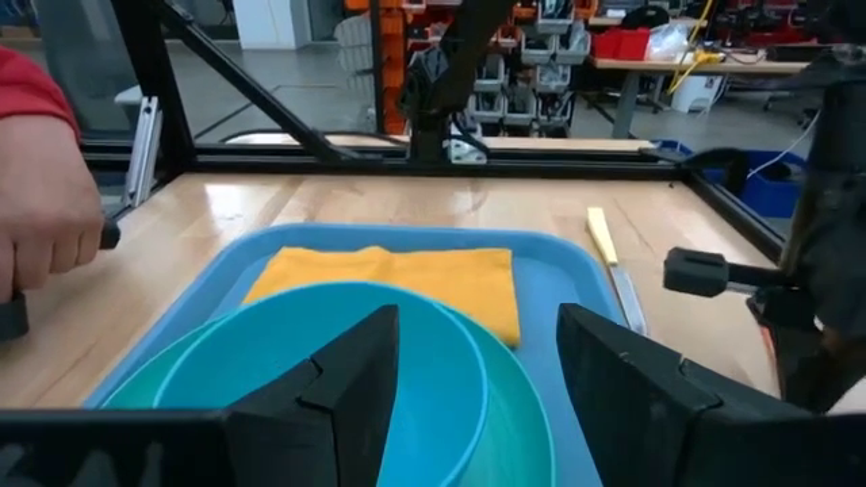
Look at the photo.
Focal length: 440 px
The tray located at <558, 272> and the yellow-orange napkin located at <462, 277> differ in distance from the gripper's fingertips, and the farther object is the tray.
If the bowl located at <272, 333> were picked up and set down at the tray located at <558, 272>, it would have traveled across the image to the right.
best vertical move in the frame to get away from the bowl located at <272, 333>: up
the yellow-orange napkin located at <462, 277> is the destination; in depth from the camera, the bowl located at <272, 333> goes farther
